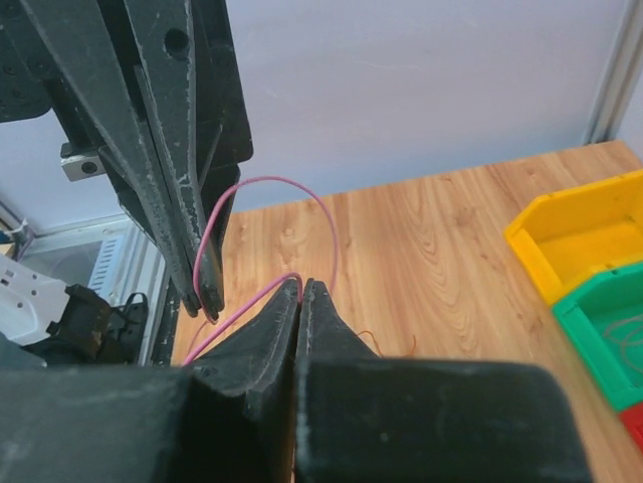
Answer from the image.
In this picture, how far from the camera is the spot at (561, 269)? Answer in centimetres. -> 55.0 centimetres.
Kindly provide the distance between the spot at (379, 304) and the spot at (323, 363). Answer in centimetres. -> 54.7 centimetres.
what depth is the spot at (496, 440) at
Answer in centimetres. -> 3.0 centimetres.
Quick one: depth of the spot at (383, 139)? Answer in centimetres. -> 69.6 centimetres.
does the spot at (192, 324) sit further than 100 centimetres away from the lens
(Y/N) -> N.
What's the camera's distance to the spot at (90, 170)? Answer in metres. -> 0.177 metres.
